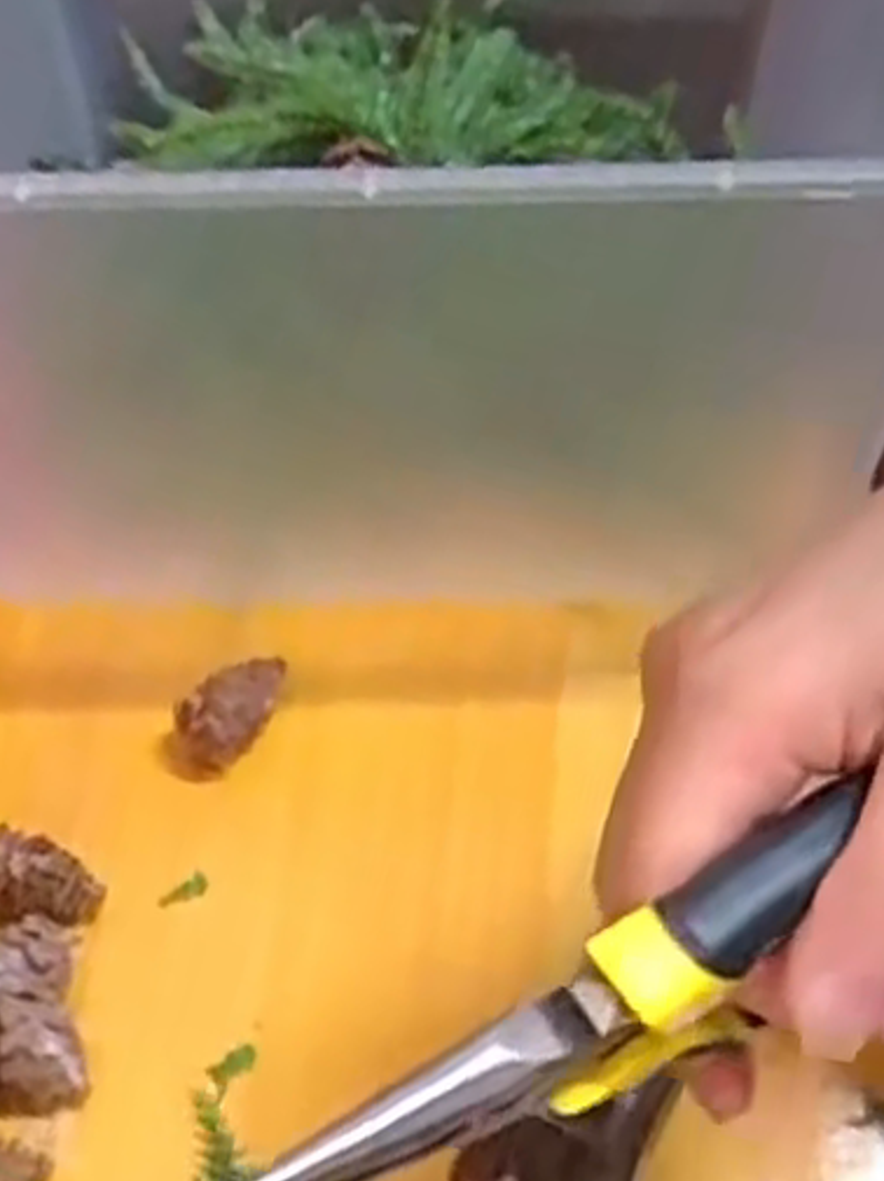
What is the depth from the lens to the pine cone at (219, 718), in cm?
43.7
